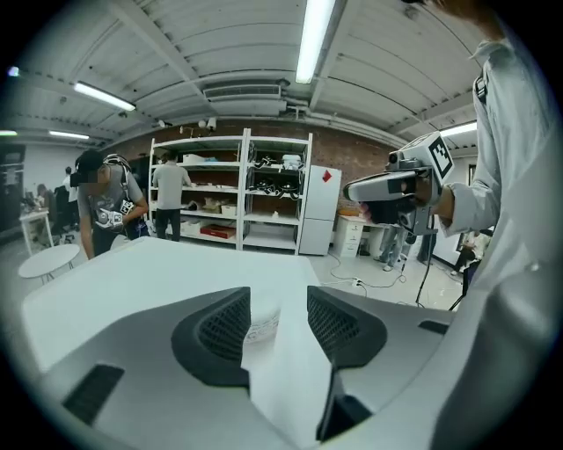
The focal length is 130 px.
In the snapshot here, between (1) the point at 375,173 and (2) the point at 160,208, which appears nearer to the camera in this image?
(2) the point at 160,208

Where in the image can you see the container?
(259, 324)

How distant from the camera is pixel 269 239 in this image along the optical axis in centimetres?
282.2

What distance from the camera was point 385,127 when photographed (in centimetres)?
263.6

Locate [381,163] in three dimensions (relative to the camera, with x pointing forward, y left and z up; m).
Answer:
(2.989, -2.666, 1.571)

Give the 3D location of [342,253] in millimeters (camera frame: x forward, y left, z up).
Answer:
(2738, -1304, -687)

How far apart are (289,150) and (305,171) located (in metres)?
0.852

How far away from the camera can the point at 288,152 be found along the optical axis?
275.9 centimetres

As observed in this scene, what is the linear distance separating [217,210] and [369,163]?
373.1 cm

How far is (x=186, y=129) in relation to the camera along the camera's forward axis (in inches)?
81.84

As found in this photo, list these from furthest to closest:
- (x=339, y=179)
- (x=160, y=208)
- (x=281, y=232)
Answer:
(x=281, y=232)
(x=339, y=179)
(x=160, y=208)

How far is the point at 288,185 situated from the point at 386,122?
3159 mm

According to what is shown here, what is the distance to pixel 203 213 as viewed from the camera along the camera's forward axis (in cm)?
235.1

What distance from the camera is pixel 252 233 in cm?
301.2

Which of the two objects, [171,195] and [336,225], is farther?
[336,225]

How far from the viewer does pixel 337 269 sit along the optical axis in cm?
227.7

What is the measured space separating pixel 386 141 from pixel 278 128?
2859 mm

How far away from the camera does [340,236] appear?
2.871m
